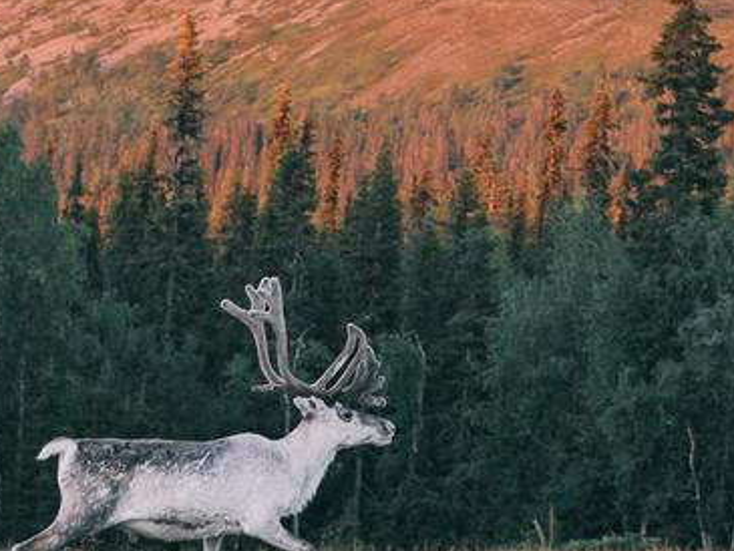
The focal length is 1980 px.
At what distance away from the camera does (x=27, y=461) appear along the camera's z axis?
6733cm

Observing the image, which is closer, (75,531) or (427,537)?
(75,531)

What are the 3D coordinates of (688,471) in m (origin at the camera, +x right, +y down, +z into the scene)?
(10.04, 6.14, 62.22)

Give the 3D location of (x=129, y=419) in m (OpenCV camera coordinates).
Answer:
(-8.80, 5.32, 72.88)

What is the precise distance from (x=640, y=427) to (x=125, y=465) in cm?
4707

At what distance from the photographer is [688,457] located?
61.9 m

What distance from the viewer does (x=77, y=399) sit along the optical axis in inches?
2645

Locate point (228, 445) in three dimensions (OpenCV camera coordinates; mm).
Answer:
(-1119, 1370, 15886)

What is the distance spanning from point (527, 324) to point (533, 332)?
0.44m

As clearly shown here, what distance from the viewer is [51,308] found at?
67.2 meters

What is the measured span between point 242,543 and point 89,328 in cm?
1207

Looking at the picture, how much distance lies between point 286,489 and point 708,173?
5142cm

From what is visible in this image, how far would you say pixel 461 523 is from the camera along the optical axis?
256ft

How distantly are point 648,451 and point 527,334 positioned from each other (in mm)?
12617

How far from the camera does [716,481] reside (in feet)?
204

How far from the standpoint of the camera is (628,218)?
71679 millimetres

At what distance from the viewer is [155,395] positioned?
249 feet

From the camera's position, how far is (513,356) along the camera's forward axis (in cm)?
7386

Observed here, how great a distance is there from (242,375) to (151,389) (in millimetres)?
3630
